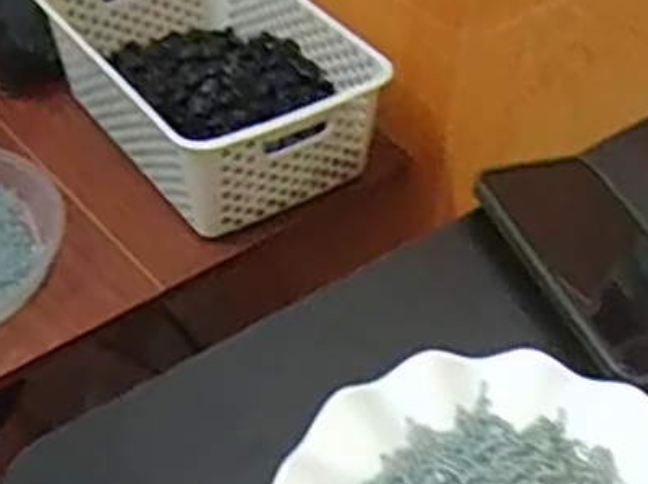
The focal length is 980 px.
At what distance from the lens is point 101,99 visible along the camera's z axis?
0.913 meters

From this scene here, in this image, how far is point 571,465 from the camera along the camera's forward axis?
41.0 cm

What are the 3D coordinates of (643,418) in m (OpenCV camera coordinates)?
(0.143, 0.079, 0.430)

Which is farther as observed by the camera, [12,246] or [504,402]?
[12,246]

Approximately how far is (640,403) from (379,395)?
0.384 feet

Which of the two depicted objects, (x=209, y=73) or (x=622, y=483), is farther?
(x=209, y=73)

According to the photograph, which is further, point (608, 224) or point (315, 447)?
point (608, 224)

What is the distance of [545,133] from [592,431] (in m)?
0.407

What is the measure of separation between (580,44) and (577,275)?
18.6 cm

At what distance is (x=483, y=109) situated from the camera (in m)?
0.843

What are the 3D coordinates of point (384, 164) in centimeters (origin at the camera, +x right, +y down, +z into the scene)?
(5.8, -7.3, 94.3)

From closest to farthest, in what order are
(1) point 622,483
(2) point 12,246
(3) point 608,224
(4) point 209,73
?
1. (1) point 622,483
2. (3) point 608,224
3. (2) point 12,246
4. (4) point 209,73

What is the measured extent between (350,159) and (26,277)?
0.991ft

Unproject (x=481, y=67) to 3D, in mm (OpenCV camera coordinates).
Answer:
(131, -144, 827)

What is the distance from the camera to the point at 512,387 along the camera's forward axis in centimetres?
44.2

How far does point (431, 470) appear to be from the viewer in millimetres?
415

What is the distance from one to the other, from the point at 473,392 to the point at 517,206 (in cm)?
25.1

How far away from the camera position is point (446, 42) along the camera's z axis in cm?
84.8

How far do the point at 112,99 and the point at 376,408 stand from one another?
54.8 centimetres

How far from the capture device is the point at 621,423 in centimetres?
43.0

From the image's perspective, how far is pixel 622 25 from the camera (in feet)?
2.327

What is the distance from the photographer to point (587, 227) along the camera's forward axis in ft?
2.168

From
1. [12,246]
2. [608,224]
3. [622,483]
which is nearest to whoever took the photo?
[622,483]
